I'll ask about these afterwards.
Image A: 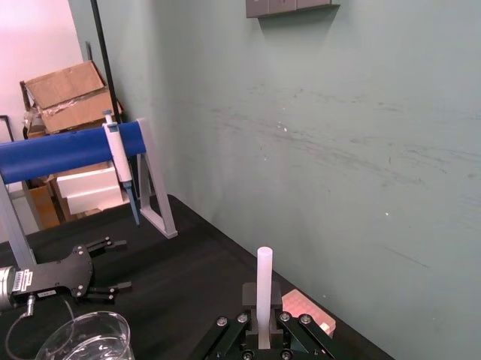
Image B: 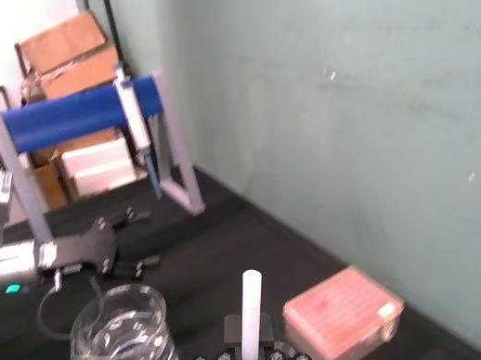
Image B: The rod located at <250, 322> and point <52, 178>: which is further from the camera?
point <52, 178>
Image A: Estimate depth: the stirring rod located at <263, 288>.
14.7 centimetres
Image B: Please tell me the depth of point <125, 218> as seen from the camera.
50.9 centimetres
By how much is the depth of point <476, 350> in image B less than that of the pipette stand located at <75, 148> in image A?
14.4 centimetres
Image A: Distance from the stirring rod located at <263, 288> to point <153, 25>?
139.7 centimetres
